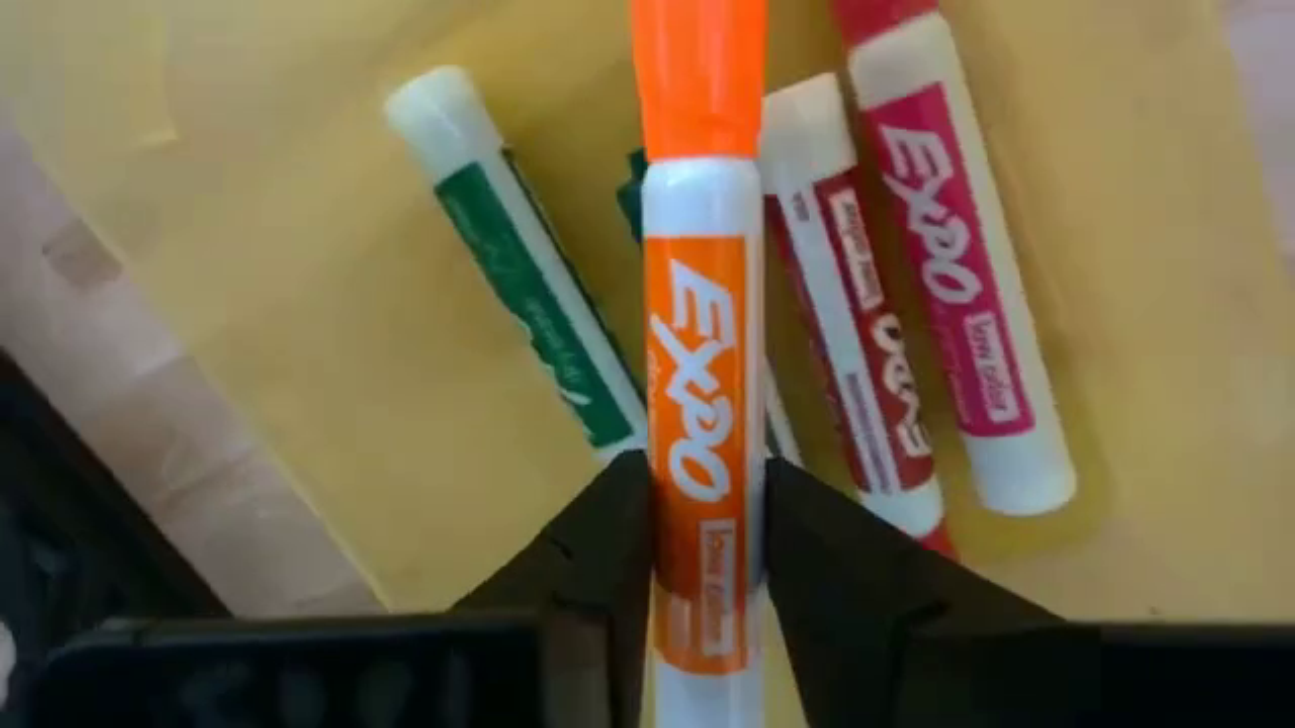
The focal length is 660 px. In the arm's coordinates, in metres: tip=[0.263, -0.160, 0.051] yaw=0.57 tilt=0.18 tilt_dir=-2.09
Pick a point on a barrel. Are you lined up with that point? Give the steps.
Barrel: pixel (703, 530)
Going straight down, the gripper lands at: (713, 484)
Error right in the picture: about 0.000 m
Error up in the picture: about 0.005 m (measured parallel to the ground, though from here the point appears below the landing spot)
Picture right, in the arm's axes = (cos(yaw), sin(yaw)) = (cos(0.57), sin(0.57)) = (0.842, 0.540)
Picture up, in the arm's axes = (-sin(yaw), cos(yaw)) = (-0.540, 0.842)
Move = error right * picture right + error up * picture up = 0.000 * (0.842, 0.540) + 0.005 * (-0.540, 0.842) = (-0.003, 0.004) m
New position = tip + move = (0.263, -0.160) + (-0.003, 0.004) = (0.260, -0.156) m
Length of the move = sqrt((-0.003)^2 + 0.004^2) = 0.005 m
Lined up (within 0.02 m)? 0.005 < 0.02, so yes
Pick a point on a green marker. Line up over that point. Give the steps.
Green marker: pixel (516, 286)
Going straight down, the gripper lands at: (713, 484)
Error right in the picture: about -0.041 m
Error up in the picture: about 0.025 m
Picture right, in the arm's axes = (cos(yaw), sin(yaw)) = (cos(0.57), sin(0.57)) = (0.842, 0.540)
Picture up, in the arm's axes = (-sin(yaw), cos(yaw)) = (-0.540, 0.842)
Move = error right * picture right + error up * picture up = -0.041 * (0.842, 0.540) + 0.025 * (-0.540, 0.842) = (-0.048, -0.001) m
New position = tip + move = (0.263, -0.160) + (-0.048, -0.001) = (0.215, -0.161) m
Length of the move = sqrt((-0.048)^2 + (-0.001)^2) = 0.048 m
Lined up before moving (within 0.02 m)? 0.048 >= 0.02, so no
